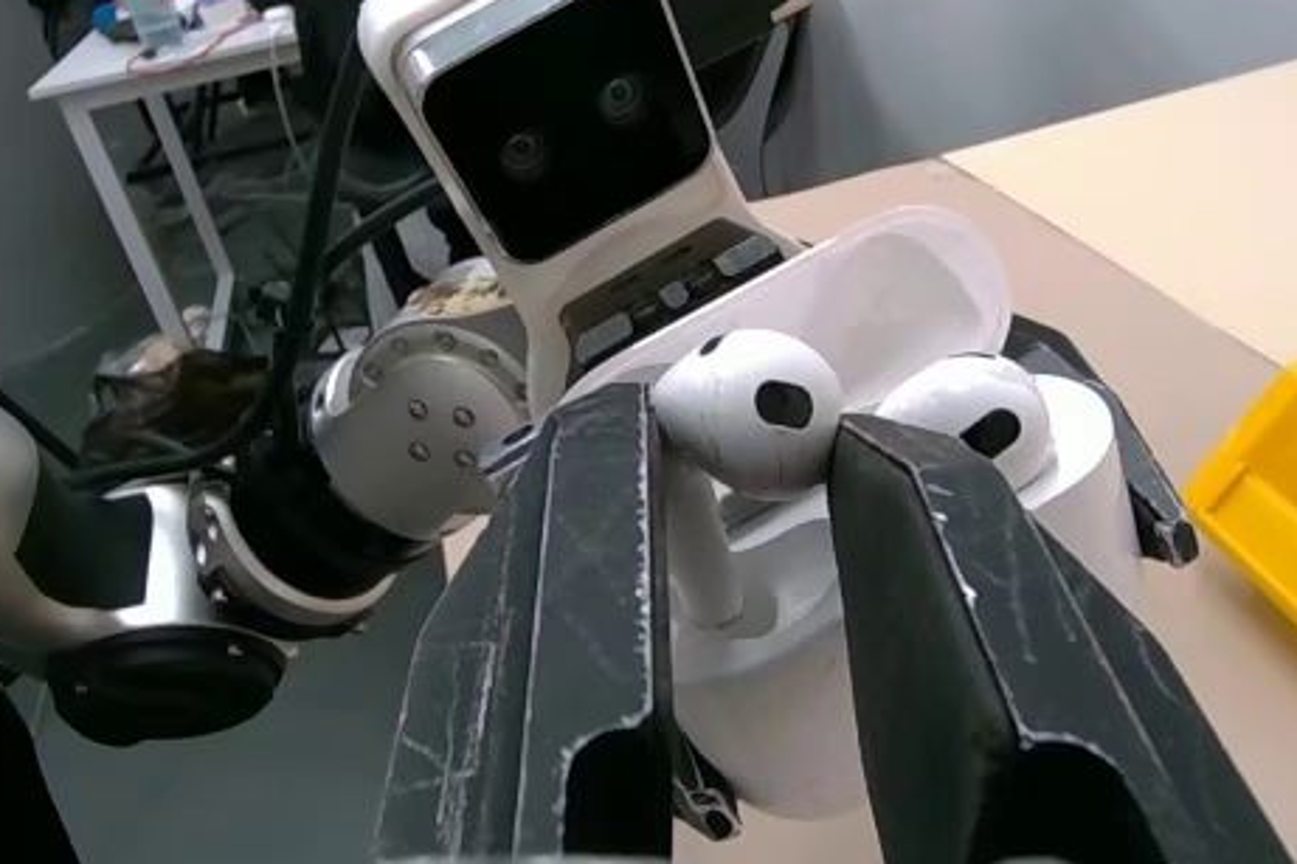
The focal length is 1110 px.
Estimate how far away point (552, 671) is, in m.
0.061
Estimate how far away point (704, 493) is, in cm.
11.0
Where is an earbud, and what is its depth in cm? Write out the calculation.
Location: (974, 398)
Opposite edges: (919, 374), (1052, 446)
Apparent size = √((1052 - 919)² + (446 - 374)²) = 151 px
Real size ≈ 1.5 cm
Distance = focal length × real size / apparent size = 1110 × 1.5 / 151 = 11.0 cm
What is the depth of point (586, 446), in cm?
8.4
